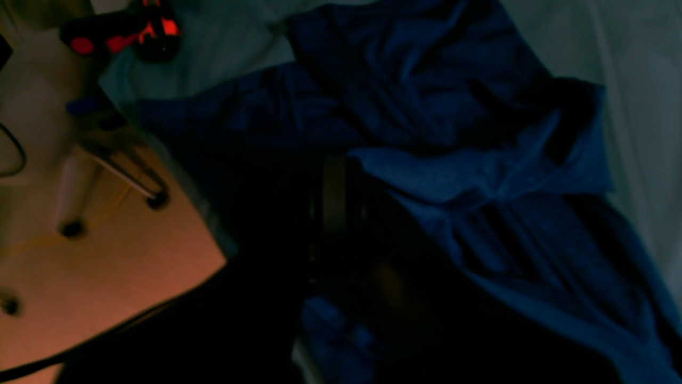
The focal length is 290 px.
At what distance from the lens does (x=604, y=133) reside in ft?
0.767

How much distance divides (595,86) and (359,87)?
0.185 metres

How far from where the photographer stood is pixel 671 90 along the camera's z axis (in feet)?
0.760

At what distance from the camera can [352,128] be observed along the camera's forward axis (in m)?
0.262

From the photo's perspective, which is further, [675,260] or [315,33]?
[315,33]

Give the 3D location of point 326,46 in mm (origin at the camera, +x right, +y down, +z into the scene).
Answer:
(-16, -144, 287)

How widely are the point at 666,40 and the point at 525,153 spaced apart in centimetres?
17.6

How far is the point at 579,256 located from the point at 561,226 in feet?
0.077

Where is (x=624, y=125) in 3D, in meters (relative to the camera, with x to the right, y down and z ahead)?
(0.228, -0.054, 0.232)

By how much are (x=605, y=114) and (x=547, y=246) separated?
125 millimetres

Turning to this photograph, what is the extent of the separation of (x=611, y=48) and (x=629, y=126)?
73 millimetres

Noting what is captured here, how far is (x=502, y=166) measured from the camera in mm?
211

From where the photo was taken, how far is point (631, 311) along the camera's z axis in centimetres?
19.2

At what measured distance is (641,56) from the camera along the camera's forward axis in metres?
0.242

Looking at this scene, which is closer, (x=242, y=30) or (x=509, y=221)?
(x=509, y=221)

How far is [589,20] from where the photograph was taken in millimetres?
257

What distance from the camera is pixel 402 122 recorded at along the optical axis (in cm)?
25.2

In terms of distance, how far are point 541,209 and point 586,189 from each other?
34mm

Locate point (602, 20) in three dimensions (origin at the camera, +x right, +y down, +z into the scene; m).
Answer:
(0.231, -0.153, 0.255)

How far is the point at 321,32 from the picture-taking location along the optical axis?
294 millimetres
